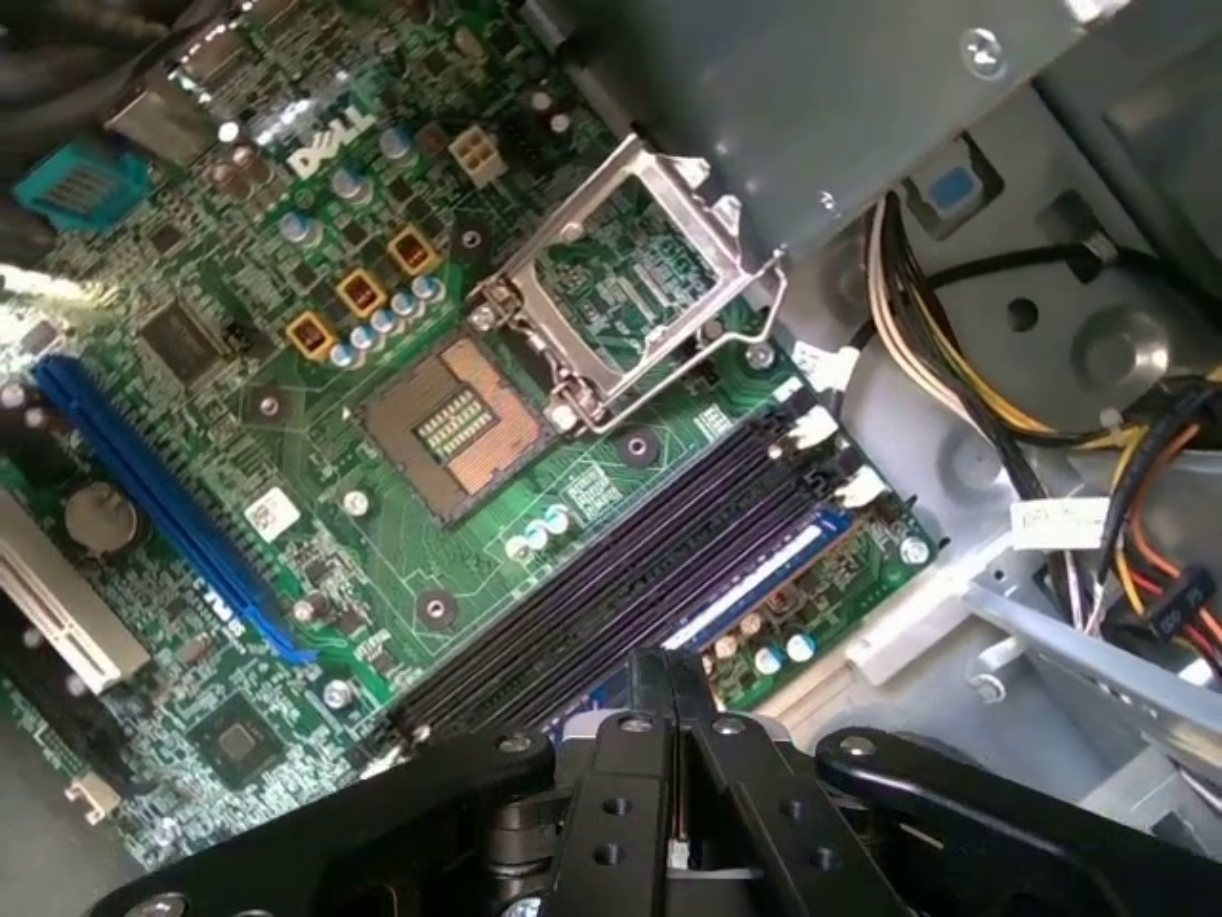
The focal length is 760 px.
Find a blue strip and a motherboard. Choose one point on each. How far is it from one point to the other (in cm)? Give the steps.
Blue strip: at (62, 377), depth ≈ 20.2 cm
Motherboard: at (333, 524), depth ≈ 21.6 cm
Gap across the image ≈ 8.0 cm
Depth gap = 21.6 − 20.2 = 1.4 cm
Straight-line distance = √(gap across the image² + depth gap²) = √(8.0² + 1.4²) = 8.1 cm
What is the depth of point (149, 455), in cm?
21.1
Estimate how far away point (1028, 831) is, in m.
0.086
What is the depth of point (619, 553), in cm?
21.1
